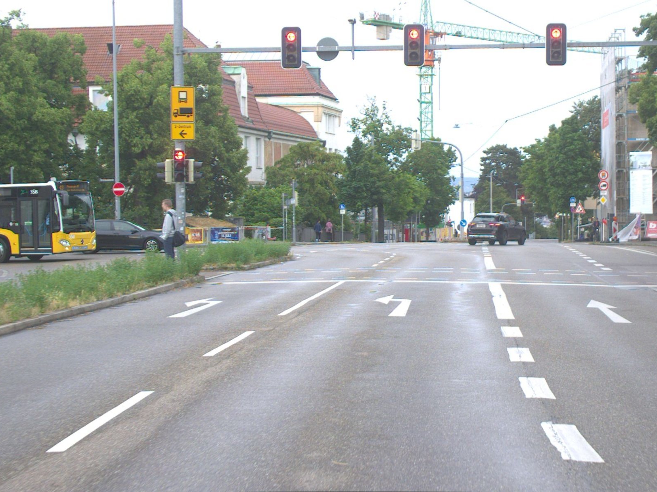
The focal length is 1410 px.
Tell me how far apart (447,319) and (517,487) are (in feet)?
39.7

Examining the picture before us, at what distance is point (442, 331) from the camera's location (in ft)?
58.5

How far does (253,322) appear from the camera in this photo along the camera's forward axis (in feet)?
62.3

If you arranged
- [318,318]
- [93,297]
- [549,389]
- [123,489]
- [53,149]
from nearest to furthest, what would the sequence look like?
[123,489] < [549,389] < [318,318] < [93,297] < [53,149]

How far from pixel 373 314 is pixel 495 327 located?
2627mm

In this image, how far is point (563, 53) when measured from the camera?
34.7 m

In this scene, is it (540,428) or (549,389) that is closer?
(540,428)

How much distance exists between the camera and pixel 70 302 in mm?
21853

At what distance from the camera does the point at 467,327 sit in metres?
18.7

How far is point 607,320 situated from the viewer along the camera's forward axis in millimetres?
20260

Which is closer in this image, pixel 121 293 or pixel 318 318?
pixel 318 318

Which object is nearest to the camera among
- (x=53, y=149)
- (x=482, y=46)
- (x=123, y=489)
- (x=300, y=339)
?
(x=123, y=489)

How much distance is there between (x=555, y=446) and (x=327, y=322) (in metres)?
9.95

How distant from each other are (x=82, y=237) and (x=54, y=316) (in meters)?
32.4

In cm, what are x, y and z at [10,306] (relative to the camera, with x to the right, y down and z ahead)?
(-469, 89, 2083)

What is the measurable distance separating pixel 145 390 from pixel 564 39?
24.7 metres

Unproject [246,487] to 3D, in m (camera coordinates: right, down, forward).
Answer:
(-0.46, 1.33, 7.81)

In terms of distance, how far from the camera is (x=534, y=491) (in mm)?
7882

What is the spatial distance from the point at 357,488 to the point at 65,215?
149ft

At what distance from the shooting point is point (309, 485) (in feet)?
25.8

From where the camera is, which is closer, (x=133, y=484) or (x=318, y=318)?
(x=133, y=484)

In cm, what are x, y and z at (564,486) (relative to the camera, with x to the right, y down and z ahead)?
(133, 134, 790)

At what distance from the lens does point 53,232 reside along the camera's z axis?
2044 inches
